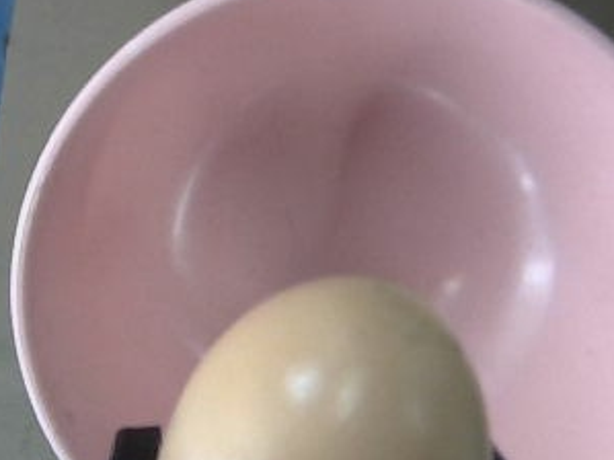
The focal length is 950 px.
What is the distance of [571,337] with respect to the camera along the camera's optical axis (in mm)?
213

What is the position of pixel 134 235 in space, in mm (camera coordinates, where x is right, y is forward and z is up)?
(-37, 202, -1)

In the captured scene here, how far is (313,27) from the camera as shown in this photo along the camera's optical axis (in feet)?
0.613

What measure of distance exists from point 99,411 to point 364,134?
81mm

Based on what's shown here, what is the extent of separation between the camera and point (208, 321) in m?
0.220

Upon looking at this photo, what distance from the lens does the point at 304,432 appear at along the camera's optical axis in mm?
119

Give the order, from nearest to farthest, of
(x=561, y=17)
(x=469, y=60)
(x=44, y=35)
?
(x=561, y=17) → (x=469, y=60) → (x=44, y=35)

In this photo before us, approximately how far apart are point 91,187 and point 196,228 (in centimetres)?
3.5

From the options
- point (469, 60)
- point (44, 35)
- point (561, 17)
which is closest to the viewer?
point (561, 17)

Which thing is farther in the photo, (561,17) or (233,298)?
(233,298)

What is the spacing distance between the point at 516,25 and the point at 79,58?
9.8 centimetres

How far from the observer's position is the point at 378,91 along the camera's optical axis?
201mm

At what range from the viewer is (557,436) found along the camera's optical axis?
213mm

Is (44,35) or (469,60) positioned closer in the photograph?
(469,60)

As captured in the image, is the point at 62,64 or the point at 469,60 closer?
the point at 469,60

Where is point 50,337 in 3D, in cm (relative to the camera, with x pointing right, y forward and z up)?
(-4.9, 18.2, -2.1)

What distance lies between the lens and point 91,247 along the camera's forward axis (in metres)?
0.190

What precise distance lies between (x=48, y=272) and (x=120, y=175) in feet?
0.086

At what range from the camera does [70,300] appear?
0.612 feet

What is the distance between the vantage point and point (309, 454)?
118mm

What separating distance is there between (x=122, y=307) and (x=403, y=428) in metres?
0.099

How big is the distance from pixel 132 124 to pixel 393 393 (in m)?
0.089

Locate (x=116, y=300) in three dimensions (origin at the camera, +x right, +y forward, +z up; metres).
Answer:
(-0.041, 0.202, -0.015)
